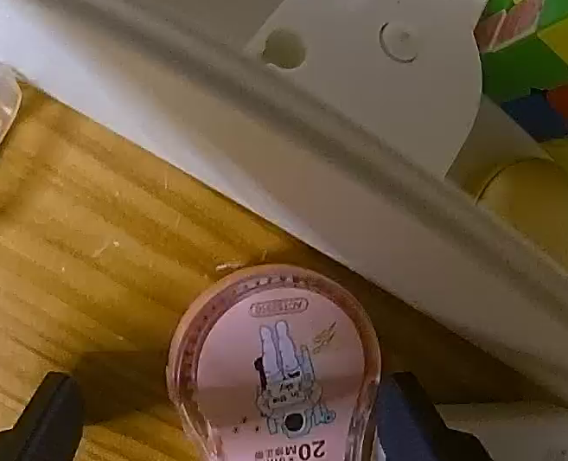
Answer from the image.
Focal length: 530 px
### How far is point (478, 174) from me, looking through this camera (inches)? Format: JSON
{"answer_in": 5.4}

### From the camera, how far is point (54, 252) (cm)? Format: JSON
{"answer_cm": 11.0}

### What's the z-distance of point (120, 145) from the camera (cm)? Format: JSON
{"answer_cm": 11.6}

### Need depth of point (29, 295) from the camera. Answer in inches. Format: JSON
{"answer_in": 4.3}

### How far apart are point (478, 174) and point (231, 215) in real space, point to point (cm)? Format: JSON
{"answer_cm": 6.8}

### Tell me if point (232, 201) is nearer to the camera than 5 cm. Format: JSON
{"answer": false}

